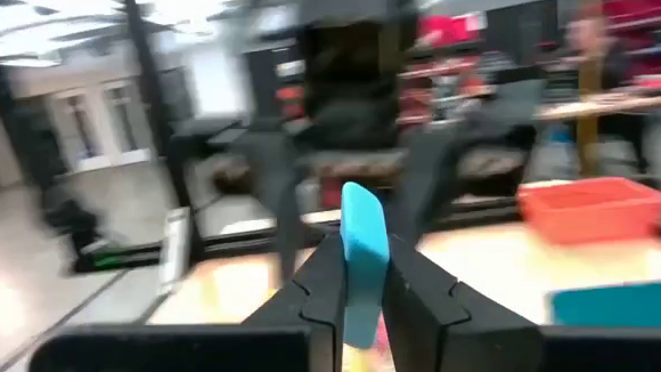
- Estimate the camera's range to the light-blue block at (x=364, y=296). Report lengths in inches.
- It's about 3.6in away.
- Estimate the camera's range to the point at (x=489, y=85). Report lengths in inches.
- It's about 81.4in away.
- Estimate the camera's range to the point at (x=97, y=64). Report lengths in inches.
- It's about 183.3in away.
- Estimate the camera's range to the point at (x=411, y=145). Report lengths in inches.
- It's about 6.9in away.
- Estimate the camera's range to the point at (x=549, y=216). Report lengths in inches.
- It's about 20.7in away.
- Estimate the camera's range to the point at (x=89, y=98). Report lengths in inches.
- It's about 187.9in away.
